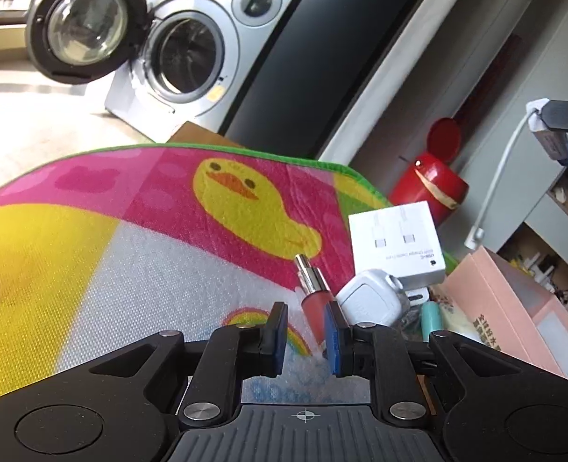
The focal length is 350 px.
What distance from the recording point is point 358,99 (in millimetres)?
1123

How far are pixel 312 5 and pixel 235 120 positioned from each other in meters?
0.517

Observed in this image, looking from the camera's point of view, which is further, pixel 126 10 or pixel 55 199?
pixel 126 10

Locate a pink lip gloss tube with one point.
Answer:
(315, 298)

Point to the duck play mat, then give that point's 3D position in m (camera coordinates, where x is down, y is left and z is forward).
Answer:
(117, 253), at (0.012, 0.090, 0.173)

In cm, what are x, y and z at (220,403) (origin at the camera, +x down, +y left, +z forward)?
(3.5, 1.3, 6.5)

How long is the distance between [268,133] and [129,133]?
61.8 cm

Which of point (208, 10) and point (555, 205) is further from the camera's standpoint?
point (555, 205)

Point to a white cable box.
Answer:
(397, 241)

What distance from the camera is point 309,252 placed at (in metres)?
0.285

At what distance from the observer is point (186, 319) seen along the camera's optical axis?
6.49 inches

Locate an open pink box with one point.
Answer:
[532, 319]

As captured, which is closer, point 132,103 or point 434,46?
point 434,46

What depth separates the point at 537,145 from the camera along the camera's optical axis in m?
1.348

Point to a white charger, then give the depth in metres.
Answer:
[371, 302], 0.212 metres

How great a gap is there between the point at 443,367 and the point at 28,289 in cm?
17.0

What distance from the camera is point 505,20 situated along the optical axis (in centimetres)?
105.1

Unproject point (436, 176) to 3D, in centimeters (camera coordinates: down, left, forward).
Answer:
(-19.8, -55.4, 117.9)

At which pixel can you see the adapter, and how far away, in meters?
[537, 122], 0.157 meters

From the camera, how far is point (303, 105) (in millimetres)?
1184

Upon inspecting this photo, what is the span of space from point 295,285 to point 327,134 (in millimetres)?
1060

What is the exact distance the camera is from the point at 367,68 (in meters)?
1.085

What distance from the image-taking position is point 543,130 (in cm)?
15.6
